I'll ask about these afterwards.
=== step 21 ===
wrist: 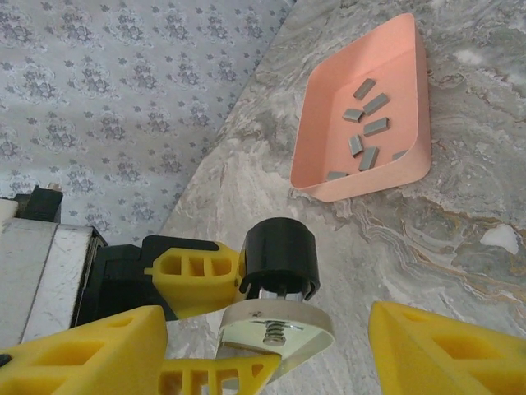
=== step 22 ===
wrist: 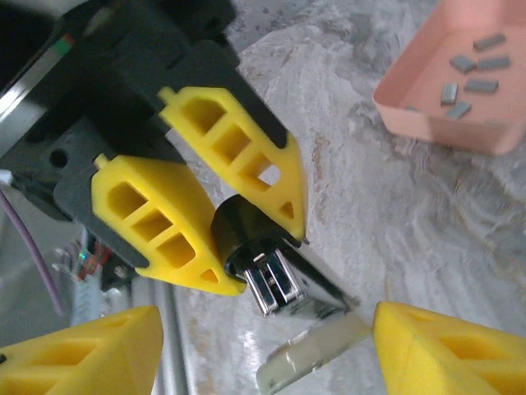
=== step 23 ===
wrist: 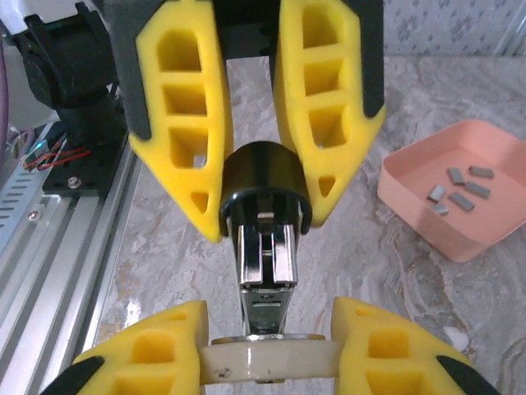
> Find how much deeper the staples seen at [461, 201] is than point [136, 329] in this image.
28 centimeters
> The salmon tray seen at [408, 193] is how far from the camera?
31 centimeters
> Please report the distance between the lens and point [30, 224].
33 centimeters
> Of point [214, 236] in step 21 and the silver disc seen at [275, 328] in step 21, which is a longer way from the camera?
point [214, 236] in step 21
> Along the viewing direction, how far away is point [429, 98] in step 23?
52 centimeters
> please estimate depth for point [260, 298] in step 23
9 centimeters
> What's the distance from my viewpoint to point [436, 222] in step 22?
26 centimeters
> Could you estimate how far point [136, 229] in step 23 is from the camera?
33 centimeters
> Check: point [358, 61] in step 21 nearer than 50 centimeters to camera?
yes
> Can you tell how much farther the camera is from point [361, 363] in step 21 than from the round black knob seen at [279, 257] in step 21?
13 centimeters
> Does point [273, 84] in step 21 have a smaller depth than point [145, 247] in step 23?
no
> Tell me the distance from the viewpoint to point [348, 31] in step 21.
46 centimeters
